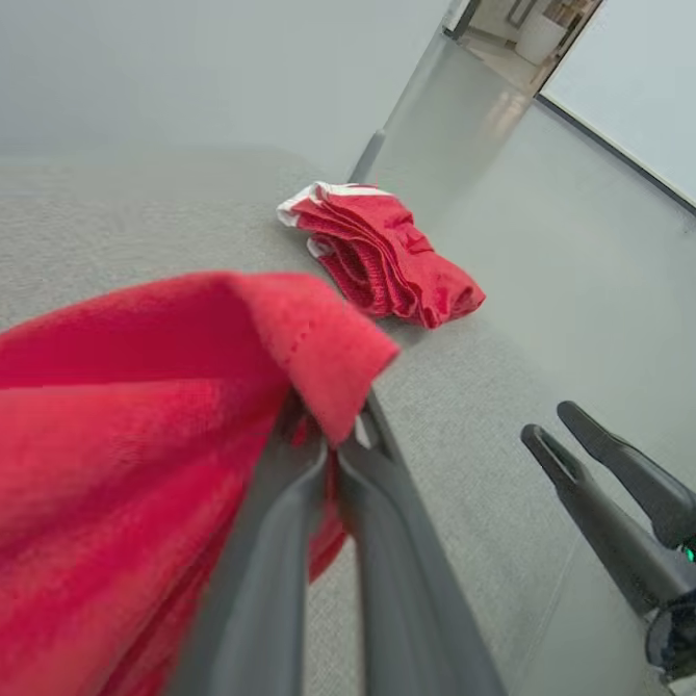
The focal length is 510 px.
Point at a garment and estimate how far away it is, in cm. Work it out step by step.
Position in the image: (398, 279)
Edges: (312, 184), (441, 322)
Span in pixels = sqrt((441 - 312)^2 + (322 - 184)^2) = 189 px
Physical span: about 15.2 cm
Depth = focal length * physical span / span in pixels = 510 * 15.2 / 189 = 41.0 cm
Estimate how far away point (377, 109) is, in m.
1.10
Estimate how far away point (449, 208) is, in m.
1.88
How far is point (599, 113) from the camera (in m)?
3.24
